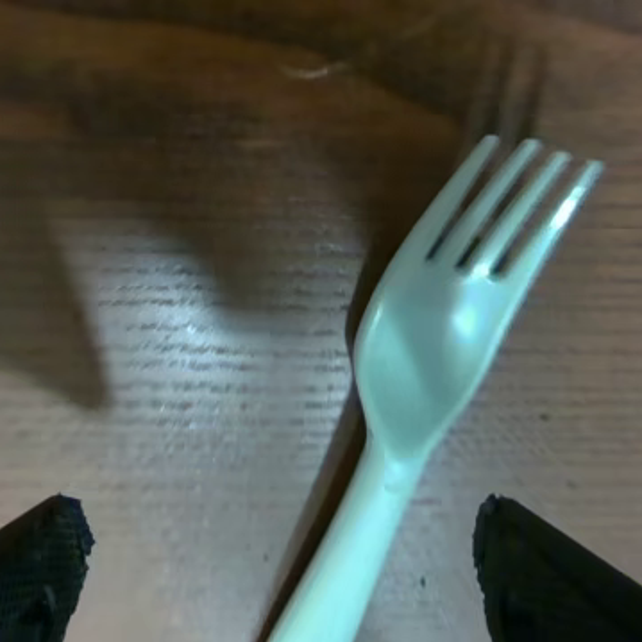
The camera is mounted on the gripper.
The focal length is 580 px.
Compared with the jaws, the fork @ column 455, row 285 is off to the right.
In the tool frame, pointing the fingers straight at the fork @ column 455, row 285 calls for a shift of 3.1 cm right and 3.5 cm up.
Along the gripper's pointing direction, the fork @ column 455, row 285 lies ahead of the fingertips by 2.0 cm.
